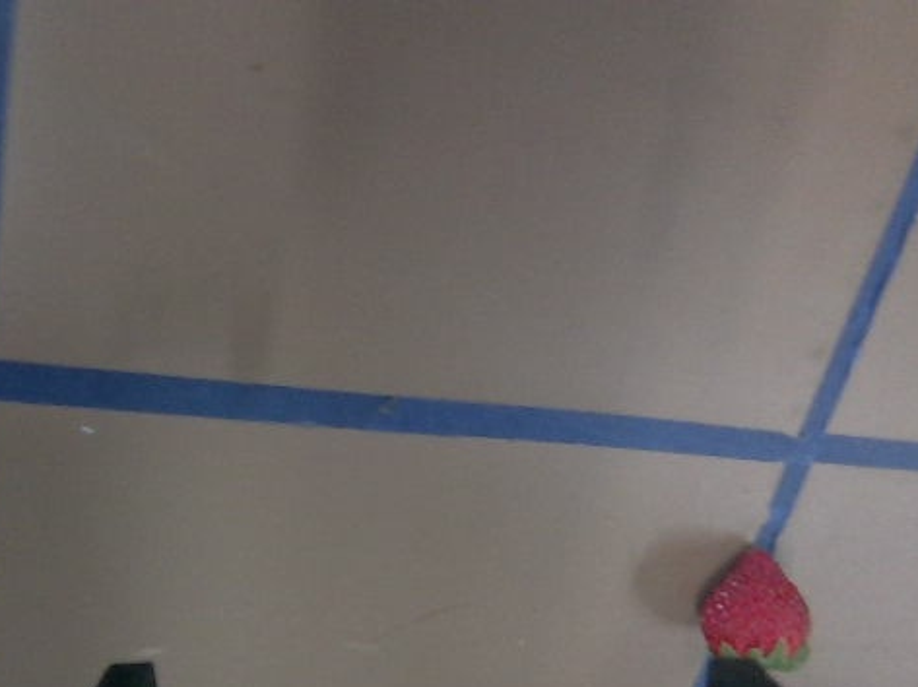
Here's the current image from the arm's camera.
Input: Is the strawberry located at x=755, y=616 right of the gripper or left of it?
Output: Right.
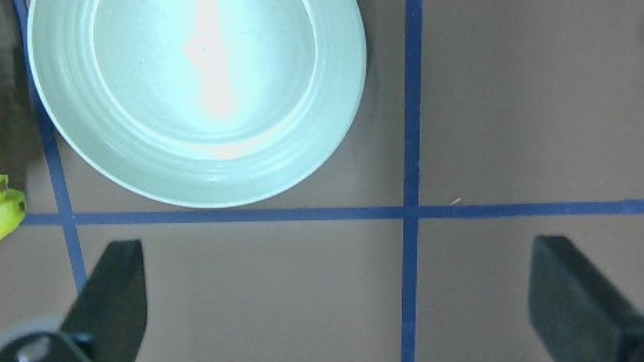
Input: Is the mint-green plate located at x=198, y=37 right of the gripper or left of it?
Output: Left.
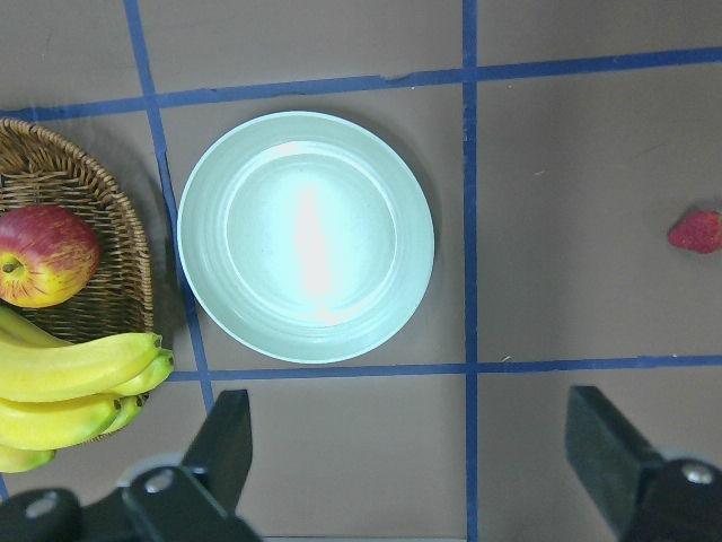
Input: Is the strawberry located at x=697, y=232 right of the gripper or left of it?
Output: Right.
